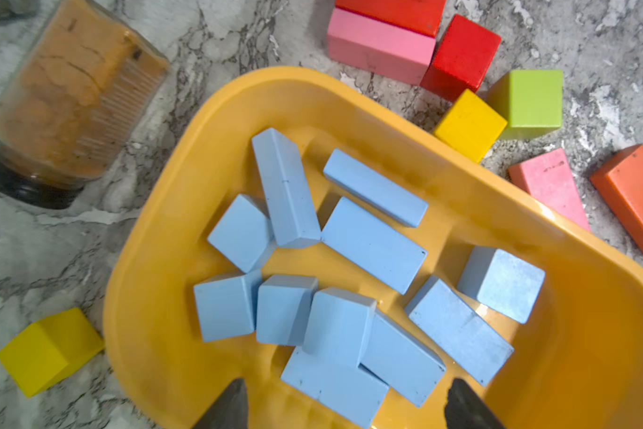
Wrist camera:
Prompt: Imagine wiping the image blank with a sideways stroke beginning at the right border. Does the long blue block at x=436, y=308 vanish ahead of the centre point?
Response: yes

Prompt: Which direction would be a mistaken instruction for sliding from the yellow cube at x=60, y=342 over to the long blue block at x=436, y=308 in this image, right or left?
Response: left

